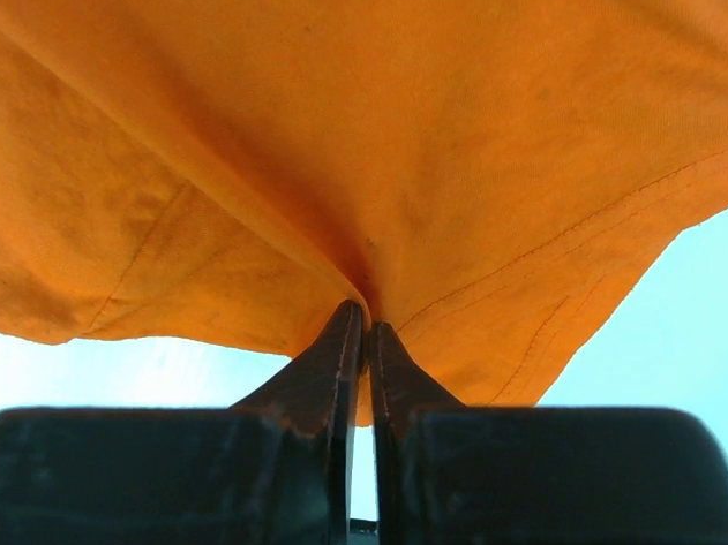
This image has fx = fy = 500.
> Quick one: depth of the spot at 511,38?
12.2 centimeters
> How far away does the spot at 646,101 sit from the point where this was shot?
13.2 centimeters
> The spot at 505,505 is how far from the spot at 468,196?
11.7 centimeters
